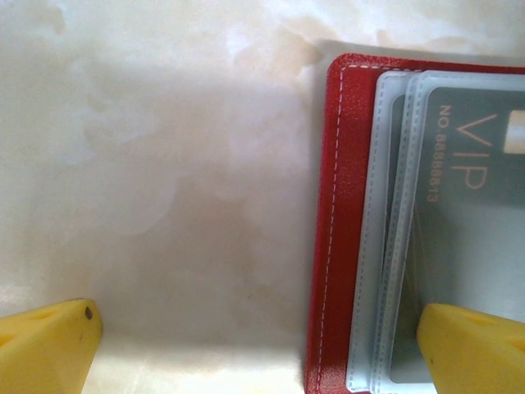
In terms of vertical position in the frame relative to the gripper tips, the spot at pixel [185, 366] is further down.
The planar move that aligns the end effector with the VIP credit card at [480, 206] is 0.06 metres to the right and 0.03 metres up.
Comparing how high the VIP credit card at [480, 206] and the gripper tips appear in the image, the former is higher.
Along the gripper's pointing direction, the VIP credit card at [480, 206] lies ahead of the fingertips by 0.01 metres.
